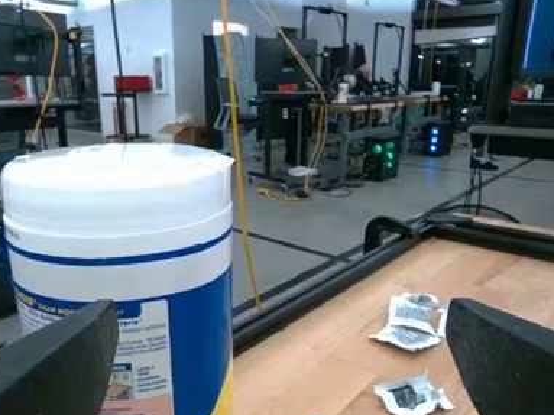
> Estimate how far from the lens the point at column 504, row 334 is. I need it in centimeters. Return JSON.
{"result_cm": 8.9}
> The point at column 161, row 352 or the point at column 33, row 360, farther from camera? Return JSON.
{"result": "point at column 161, row 352"}
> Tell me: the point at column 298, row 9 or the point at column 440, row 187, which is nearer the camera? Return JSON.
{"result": "point at column 440, row 187"}
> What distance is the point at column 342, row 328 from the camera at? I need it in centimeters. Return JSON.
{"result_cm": 48.2}
